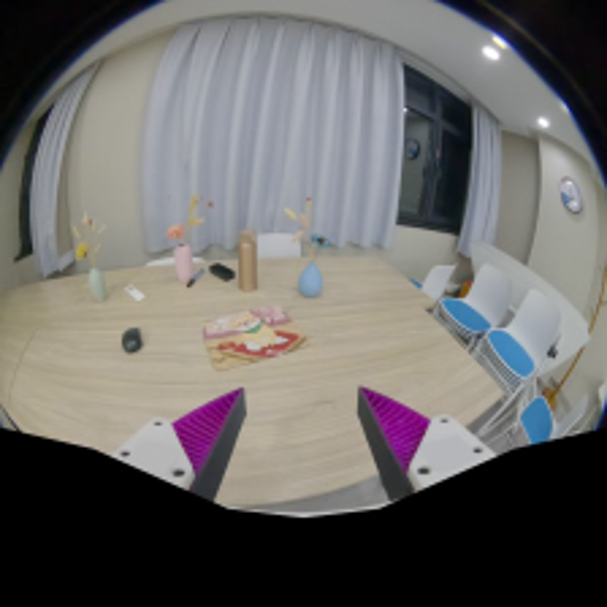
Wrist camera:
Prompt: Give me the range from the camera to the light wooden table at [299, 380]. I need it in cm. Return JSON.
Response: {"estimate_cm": 51.3}

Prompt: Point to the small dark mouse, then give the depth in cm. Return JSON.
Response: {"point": [131, 342], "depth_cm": 48.7}

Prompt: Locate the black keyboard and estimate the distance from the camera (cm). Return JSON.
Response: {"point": null, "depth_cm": null}

